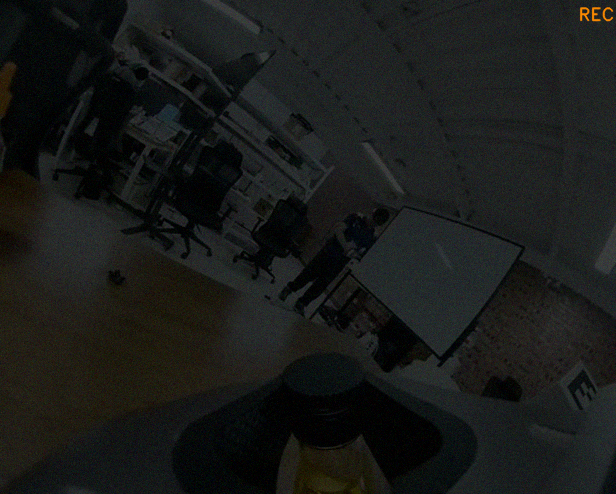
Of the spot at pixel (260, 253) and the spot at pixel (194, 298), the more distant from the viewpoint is the spot at pixel (260, 253).
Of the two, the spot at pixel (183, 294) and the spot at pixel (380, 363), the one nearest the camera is the spot at pixel (183, 294).
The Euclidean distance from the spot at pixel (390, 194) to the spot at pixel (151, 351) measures 5.22 metres.
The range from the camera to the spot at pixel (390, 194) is 4.71 metres.
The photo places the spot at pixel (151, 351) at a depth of 0.18 metres.
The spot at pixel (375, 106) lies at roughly 2.63 metres from the camera.
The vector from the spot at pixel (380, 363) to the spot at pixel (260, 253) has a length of 2.24 metres.
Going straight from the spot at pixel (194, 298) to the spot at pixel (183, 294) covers 0.02 metres.
